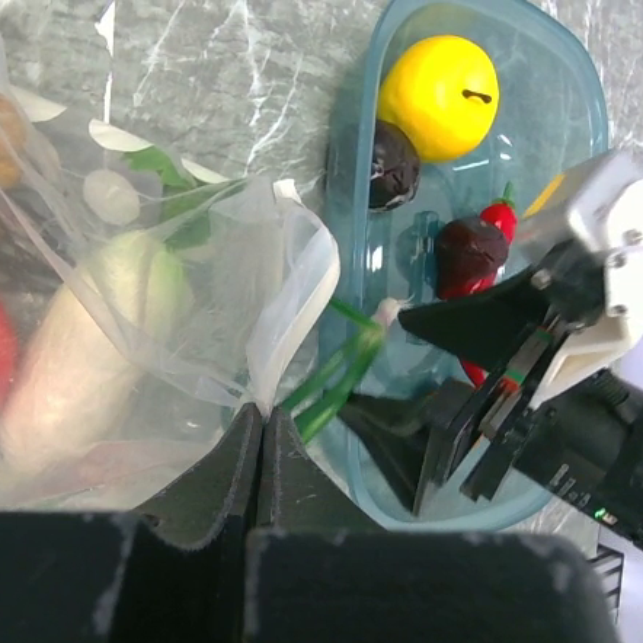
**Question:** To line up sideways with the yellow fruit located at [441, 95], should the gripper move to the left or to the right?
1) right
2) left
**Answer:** 1) right

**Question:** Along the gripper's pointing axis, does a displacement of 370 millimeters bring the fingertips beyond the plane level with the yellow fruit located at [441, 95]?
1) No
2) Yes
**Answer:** 2) Yes

